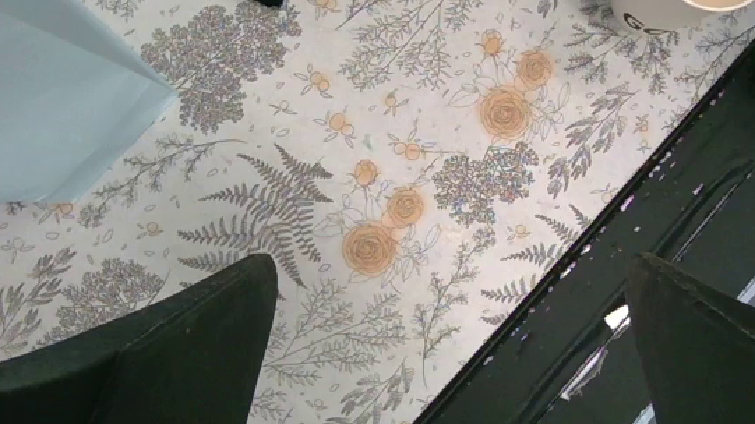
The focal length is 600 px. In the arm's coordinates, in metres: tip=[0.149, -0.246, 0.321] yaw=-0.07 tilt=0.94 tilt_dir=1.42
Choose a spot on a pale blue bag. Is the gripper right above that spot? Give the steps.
Pale blue bag: pixel (14, 96)
Where the gripper would land: (414, 231)
Offset right in the picture ≈ -0.203 m
Offset up in the picture ≈ 0.069 m
Picture right, in the arm's axes = (cos(yaw), sin(yaw)) = (cos(-0.07), sin(-0.07)) = (0.998, -0.070)
Picture up, in the arm's axes = (-sin(yaw), cos(yaw)) = (0.070, 0.998)
Move = offset right * picture right + offset up * picture up = -0.203 * (0.998, -0.070) + 0.069 * (0.070, 0.998) = (-0.198, 0.083) m
New position = tip + move = (0.149, -0.246) + (-0.198, 0.083) = (-0.049, -0.163) m
Length of the move = sqrt((-0.198)^2 + 0.083^2) = 0.215 m
Lined up (within 0.02 m)? 0.215 >= 0.02, so no
